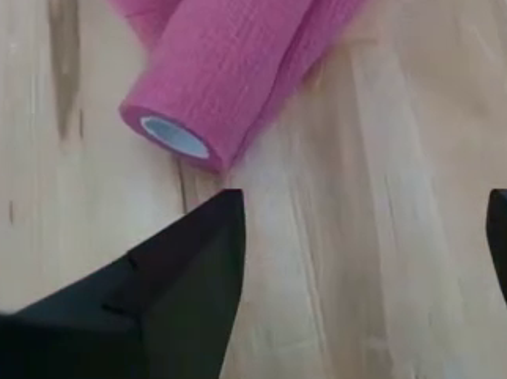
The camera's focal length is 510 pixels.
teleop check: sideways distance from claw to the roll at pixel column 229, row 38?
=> 0.035 m left
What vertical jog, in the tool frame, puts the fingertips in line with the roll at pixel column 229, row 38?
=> 0.031 m up
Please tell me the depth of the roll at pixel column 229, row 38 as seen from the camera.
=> 0.132 m
